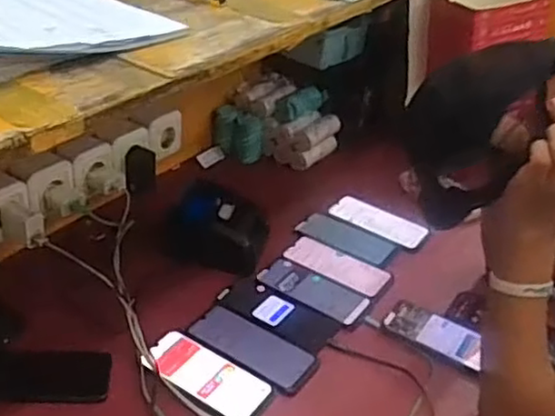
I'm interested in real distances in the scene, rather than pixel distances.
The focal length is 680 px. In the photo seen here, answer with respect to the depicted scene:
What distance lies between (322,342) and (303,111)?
551mm

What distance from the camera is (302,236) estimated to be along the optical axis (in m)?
1.106

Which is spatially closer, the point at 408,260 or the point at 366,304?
the point at 366,304

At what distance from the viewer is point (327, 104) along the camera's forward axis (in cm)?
136.2

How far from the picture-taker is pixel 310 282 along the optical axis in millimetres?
1015

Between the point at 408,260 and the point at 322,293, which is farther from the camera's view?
the point at 408,260

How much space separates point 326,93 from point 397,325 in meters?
0.570

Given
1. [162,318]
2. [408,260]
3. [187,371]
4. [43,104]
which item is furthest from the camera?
[408,260]

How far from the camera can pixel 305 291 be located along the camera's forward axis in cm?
99.6

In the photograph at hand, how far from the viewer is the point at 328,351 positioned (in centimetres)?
91.0

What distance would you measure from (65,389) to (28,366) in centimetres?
5.2

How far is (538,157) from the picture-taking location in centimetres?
63.6

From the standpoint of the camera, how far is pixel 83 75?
53.1cm

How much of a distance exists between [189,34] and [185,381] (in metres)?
0.416

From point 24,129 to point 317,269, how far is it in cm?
66.8

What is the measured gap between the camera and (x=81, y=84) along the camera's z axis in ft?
1.686

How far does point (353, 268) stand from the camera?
1.053 m

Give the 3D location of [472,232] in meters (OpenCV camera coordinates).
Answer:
(0.304, 0.039, 1.098)

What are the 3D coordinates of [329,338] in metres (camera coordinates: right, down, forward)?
(0.069, 0.178, 0.928)

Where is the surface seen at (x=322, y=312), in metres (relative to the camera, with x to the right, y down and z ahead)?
(0.062, 0.149, 0.962)

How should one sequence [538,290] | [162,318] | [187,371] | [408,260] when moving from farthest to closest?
[408,260] → [162,318] → [187,371] → [538,290]

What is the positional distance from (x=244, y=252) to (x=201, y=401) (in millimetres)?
276

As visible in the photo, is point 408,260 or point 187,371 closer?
point 187,371
